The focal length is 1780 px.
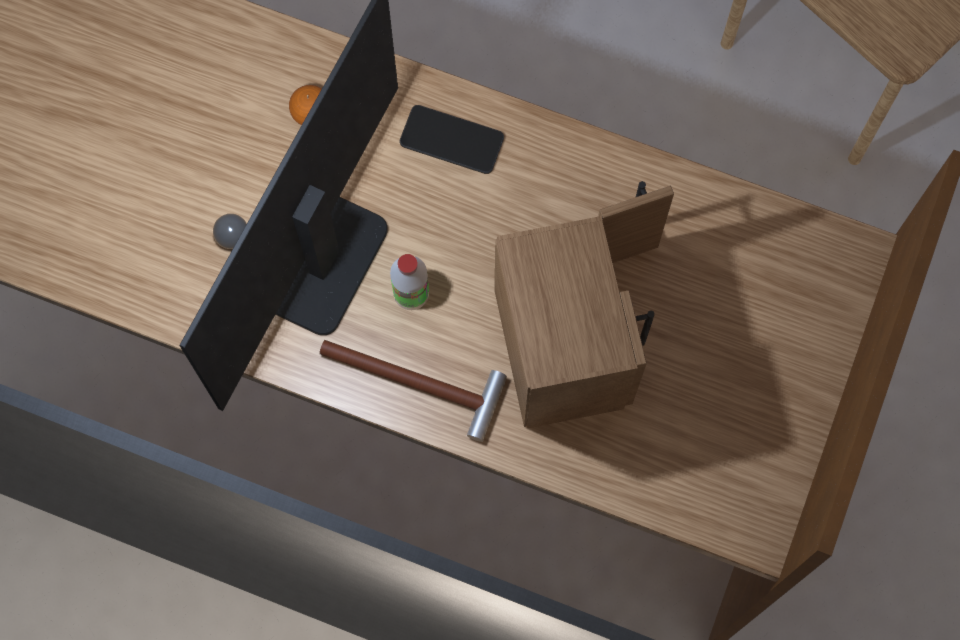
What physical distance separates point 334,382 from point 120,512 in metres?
0.507

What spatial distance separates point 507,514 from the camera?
3643mm

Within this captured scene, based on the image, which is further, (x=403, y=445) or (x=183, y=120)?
(x=403, y=445)

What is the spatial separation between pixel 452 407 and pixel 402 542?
0.607 meters

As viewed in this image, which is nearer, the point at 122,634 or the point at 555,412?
the point at 555,412

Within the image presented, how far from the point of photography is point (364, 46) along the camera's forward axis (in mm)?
2547

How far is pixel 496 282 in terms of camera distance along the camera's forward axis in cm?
275.8

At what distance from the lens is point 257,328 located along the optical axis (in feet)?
8.812

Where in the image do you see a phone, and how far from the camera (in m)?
(452, 139), 2.906 m

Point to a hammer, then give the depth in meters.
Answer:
[428,384], 2.773 meters

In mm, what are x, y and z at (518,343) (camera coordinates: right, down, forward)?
(55, 34, 2556)

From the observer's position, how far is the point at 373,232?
2.860m

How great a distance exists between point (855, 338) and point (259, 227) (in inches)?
38.70

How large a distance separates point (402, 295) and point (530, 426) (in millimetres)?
284

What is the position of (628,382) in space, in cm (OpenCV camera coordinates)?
(21.8, 9.2, 261.9)

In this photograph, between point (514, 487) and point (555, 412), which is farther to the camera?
point (514, 487)

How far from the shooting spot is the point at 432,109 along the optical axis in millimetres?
2922

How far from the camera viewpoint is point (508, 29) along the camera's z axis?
394.5 centimetres

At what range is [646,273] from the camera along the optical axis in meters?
2.850
